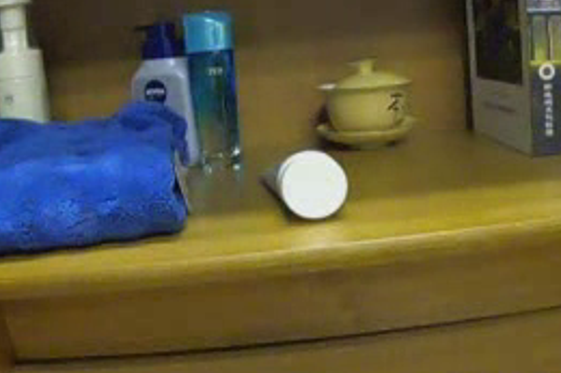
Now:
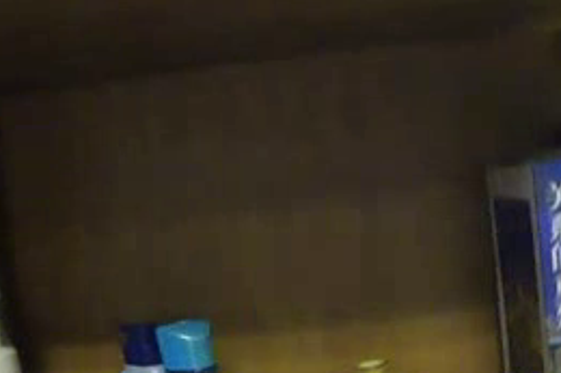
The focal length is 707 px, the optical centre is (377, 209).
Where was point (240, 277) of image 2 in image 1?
[242, 1]
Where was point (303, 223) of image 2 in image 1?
out of view
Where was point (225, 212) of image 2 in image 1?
out of view
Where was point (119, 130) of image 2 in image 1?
out of view
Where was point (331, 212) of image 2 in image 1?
out of view
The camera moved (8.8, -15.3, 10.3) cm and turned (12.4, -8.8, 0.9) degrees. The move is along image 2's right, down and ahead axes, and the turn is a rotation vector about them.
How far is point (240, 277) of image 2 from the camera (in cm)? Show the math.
Same point in image 1: (242, 1)
Lens distortion: too large to triangulate
Depth by eye ≈ 60.7 cm
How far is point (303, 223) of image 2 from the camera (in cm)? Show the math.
Same point in image 1: out of view, so can't triangulate
Depth by eye ≈ 60.9 cm
